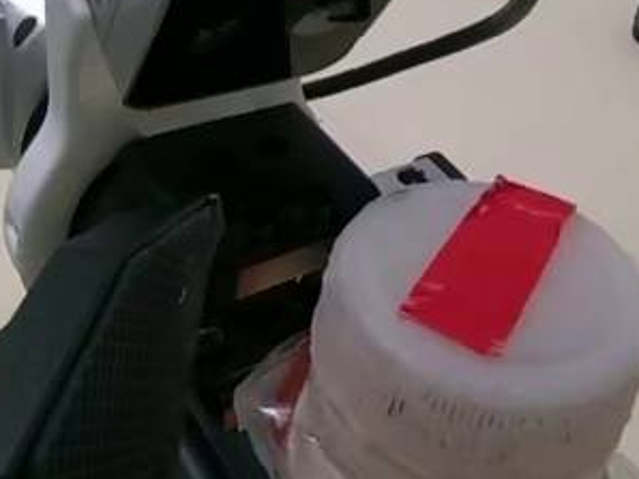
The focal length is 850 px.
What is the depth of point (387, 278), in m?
0.095
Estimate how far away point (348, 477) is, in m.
0.098
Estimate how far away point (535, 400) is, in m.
0.086
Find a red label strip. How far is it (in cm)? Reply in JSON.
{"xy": [481, 278], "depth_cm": 9.5}
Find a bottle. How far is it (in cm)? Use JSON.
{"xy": [453, 477], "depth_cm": 9.0}
